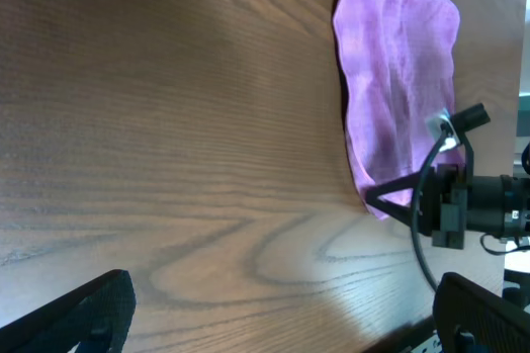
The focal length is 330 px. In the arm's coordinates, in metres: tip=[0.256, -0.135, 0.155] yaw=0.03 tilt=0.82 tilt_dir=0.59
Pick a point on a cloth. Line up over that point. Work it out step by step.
Cloth: pixel (395, 23)
Where the gripper would land: (111, 210)
Gap right in the image ~ 0.329 m
Gap up in the image ~ 0.204 m
Image right, in the arm's axes = (cos(yaw), sin(yaw)) = (cos(0.03), sin(0.03)) = (1.000, 0.030)
Image up, in the arm's axes = (-sin(yaw), cos(yaw)) = (-0.030, 1.000)
Move = gap right * image right + gap up * image up = 0.329 * (1.000, 0.030) + 0.204 * (-0.030, 1.000) = (0.323, 0.214) m
New position = tip + move = (0.256, -0.135) + (0.323, 0.214) = (0.579, 0.079) m
Distance to move = sqrt(0.323**2 + 0.214**2) = 0.387 m
Lined up already (within 0.02 m)? 0.387 >= 0.02, so no
